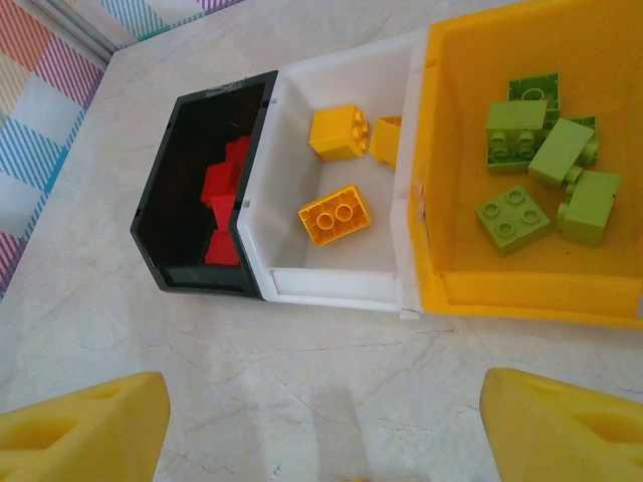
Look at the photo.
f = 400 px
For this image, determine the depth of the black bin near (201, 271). 32.9 centimetres
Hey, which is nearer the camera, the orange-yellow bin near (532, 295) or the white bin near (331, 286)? the orange-yellow bin
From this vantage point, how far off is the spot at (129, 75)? 64.2 centimetres
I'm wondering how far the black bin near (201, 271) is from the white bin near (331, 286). 12.3 centimetres
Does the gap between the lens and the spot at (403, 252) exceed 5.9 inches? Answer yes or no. yes
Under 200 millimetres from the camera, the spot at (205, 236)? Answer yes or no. no
